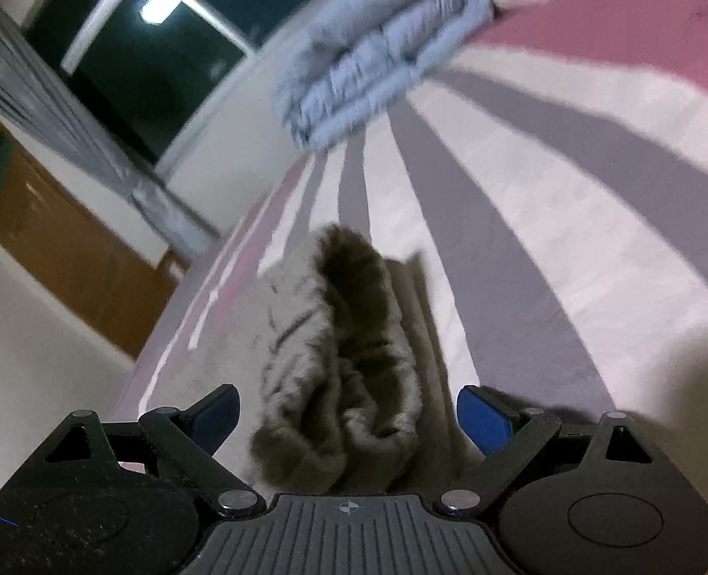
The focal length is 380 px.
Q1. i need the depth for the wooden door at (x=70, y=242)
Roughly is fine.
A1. It's about 182 centimeters away.

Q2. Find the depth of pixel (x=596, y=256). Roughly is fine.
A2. 14 centimeters or so.

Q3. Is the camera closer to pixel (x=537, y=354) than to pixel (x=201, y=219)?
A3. Yes

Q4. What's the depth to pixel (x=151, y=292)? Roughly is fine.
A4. It's 202 centimeters away.

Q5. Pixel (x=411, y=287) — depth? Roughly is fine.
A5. Around 22 centimeters.

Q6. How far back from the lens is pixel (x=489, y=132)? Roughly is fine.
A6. Looks like 30 centimeters.

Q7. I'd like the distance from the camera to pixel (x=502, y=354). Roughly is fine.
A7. It's 15 centimeters away.

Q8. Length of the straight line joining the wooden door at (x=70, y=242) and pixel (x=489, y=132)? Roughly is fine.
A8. approx 239 centimeters

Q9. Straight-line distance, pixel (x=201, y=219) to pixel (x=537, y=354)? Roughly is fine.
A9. My estimate is 191 centimeters.

